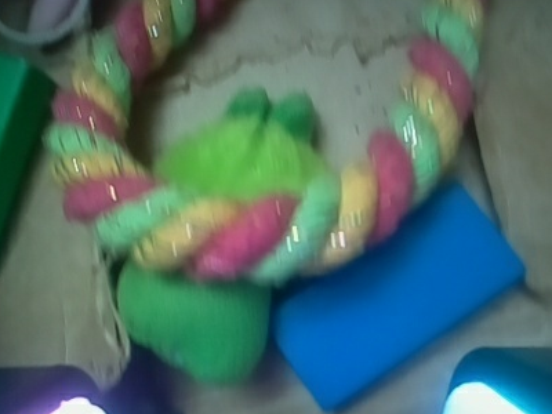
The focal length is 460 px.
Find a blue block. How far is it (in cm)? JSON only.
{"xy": [398, 297], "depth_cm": 11.2}
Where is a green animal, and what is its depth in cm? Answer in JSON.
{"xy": [239, 162], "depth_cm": 10.6}
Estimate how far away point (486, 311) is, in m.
0.12
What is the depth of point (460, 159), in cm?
12.2
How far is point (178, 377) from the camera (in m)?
0.13
